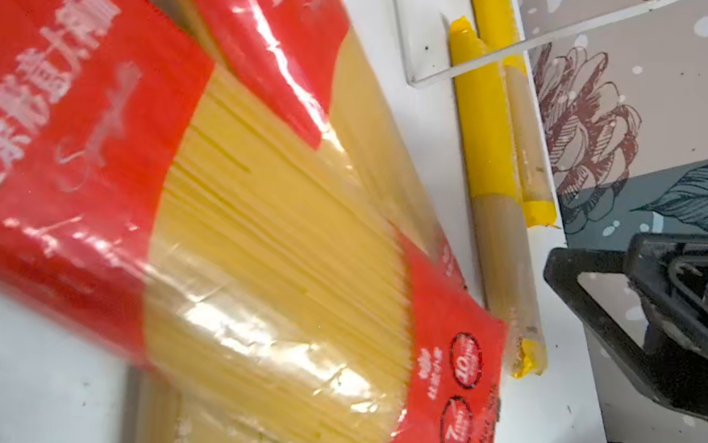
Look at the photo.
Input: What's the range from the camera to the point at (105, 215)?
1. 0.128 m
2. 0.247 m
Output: 1
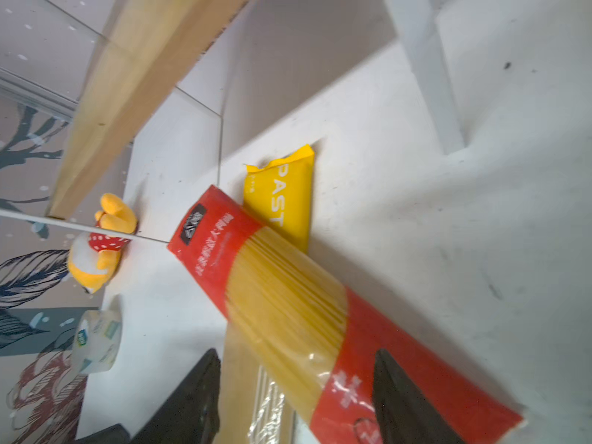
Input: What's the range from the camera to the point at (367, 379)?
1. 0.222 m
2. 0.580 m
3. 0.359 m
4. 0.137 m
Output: 4
